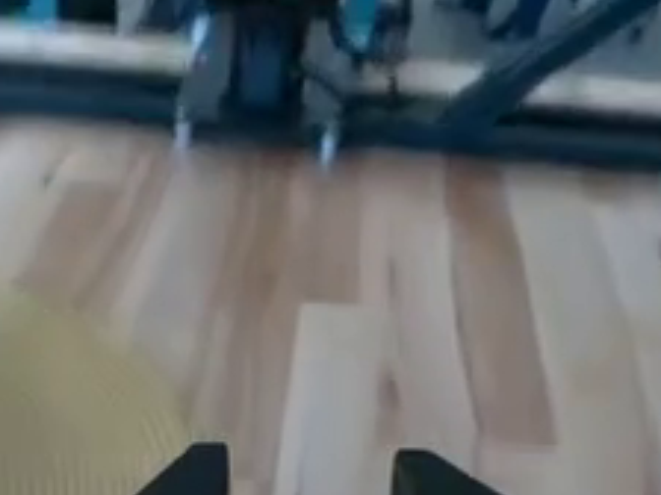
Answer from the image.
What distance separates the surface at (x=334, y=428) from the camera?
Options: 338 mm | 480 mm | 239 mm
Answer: 480 mm
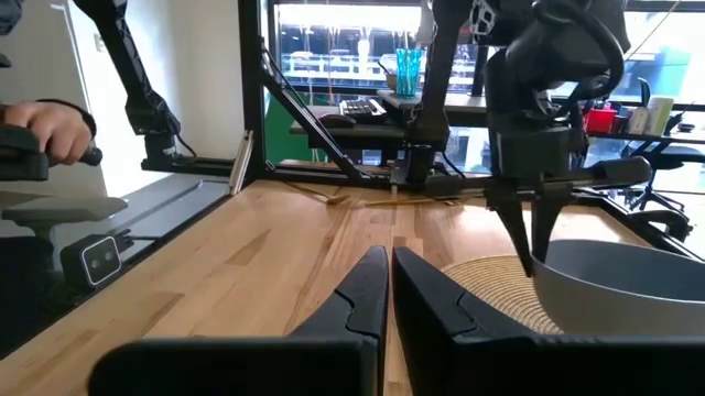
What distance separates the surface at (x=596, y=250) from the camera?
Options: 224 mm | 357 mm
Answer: 357 mm
